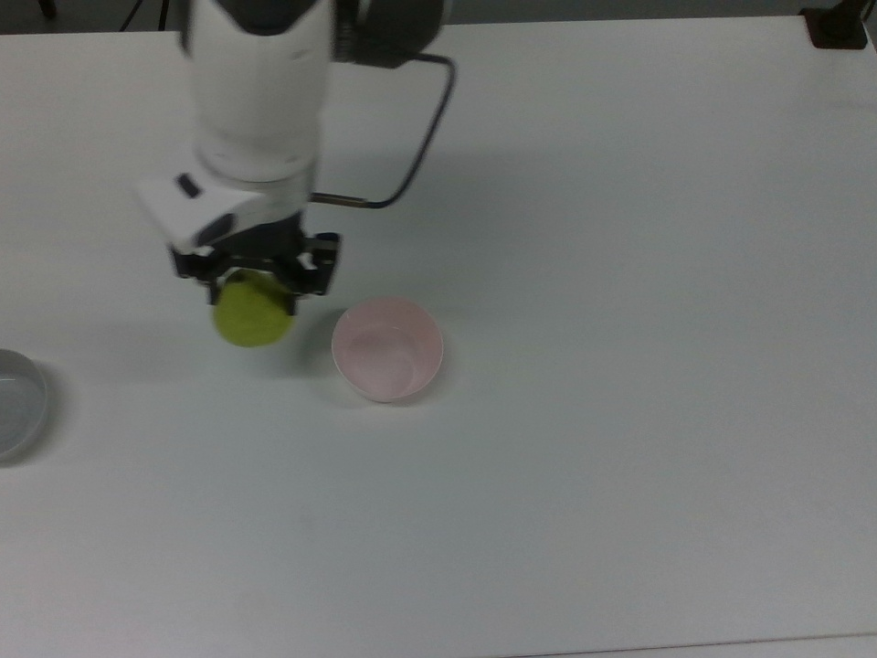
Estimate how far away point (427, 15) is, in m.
0.54
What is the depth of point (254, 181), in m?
0.54
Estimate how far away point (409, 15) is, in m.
0.53
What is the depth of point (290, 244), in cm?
63.9
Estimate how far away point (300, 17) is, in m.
0.45
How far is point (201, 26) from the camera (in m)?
0.45
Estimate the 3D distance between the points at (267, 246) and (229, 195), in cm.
7.9
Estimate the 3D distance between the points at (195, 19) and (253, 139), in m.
0.08
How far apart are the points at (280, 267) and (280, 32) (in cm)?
25.5
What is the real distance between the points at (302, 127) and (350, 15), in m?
0.08
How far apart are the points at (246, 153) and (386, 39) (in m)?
0.12
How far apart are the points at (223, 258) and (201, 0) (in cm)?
25.6
